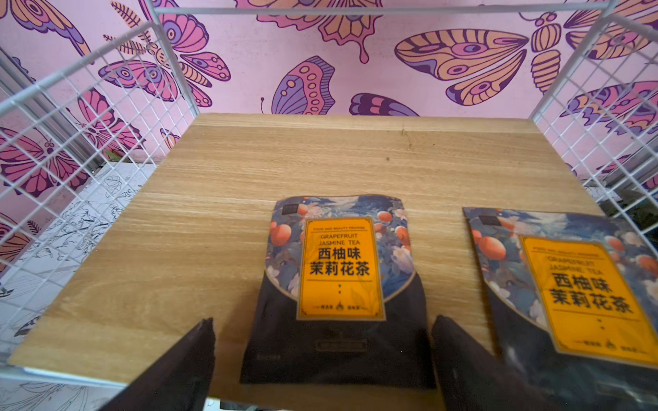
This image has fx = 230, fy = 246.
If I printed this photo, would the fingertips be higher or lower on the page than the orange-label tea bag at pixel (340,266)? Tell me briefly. The fingertips are lower in the photo.
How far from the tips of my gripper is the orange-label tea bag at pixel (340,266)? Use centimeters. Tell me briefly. Around 3 cm to the orange-label tea bag at pixel (340,266).
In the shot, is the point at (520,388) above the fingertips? No.
